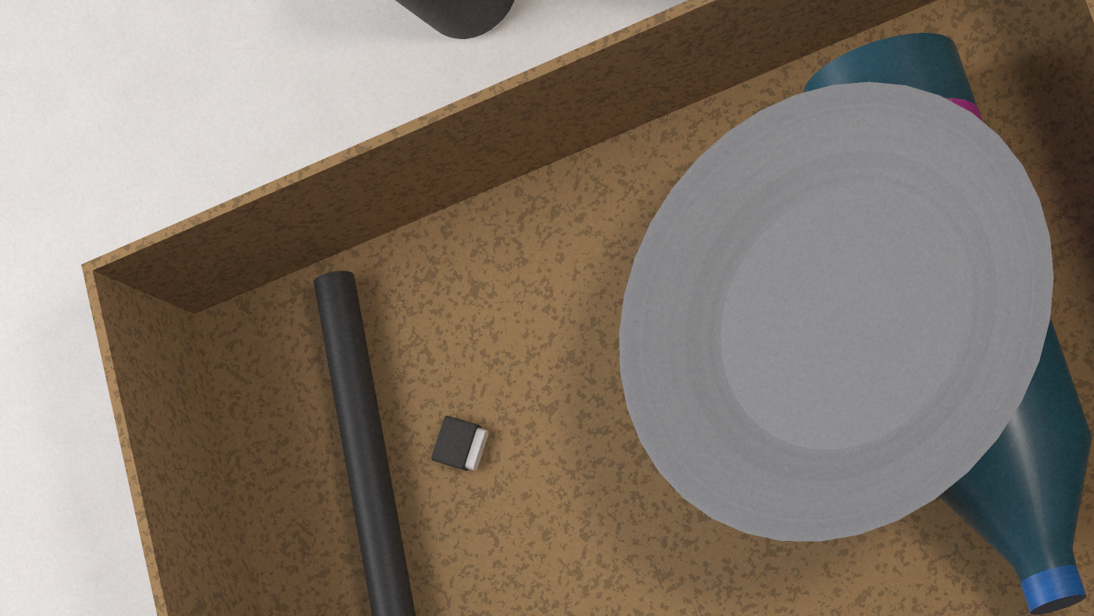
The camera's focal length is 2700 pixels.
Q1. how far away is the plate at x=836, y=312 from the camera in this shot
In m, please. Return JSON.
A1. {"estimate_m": 1.42}

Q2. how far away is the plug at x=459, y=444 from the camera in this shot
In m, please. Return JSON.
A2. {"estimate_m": 1.58}

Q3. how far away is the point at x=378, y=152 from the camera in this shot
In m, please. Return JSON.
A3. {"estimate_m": 1.53}

